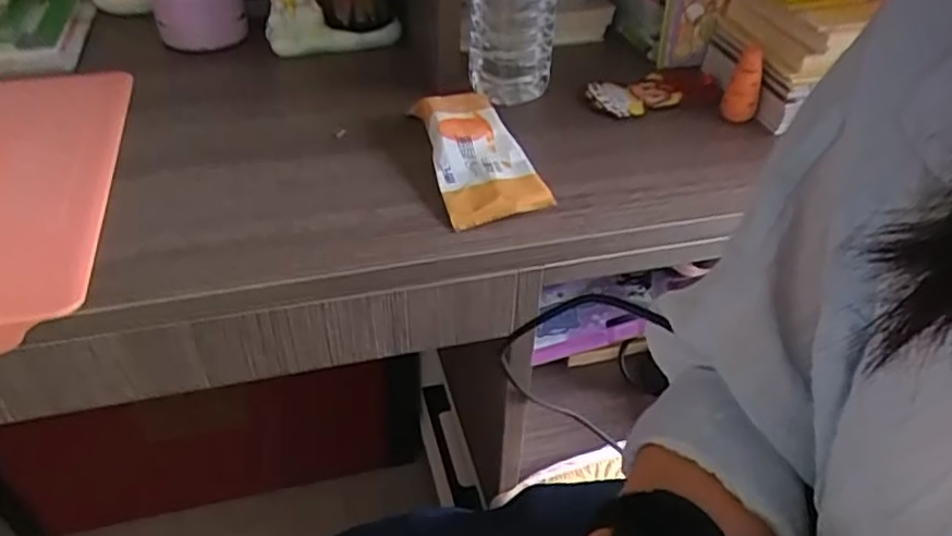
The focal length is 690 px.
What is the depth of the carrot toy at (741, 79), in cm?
58.6
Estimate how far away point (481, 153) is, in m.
0.506
